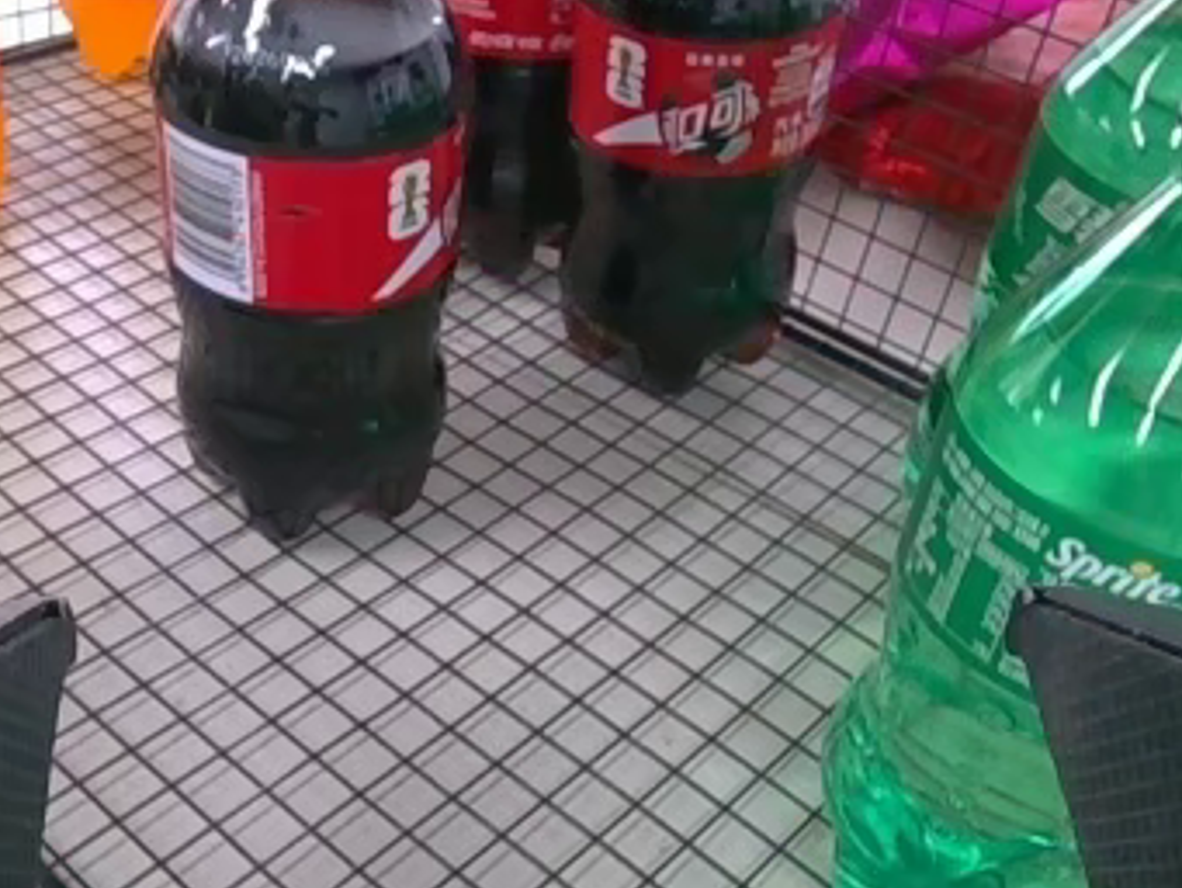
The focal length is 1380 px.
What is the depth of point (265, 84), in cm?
25.4
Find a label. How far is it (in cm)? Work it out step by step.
Location: (667, 105)
Edge pixels: (572, 86), (825, 100)
Size in the image = √((825 - 572)² + (100 - 86)²) = 253 px
Physical size ≈ 5.9 cm
Depth = focal length · physical size / size in the image = 1380 · 5.9 / 253 = 32.2 cm
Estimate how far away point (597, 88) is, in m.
0.32
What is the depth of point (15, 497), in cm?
33.0
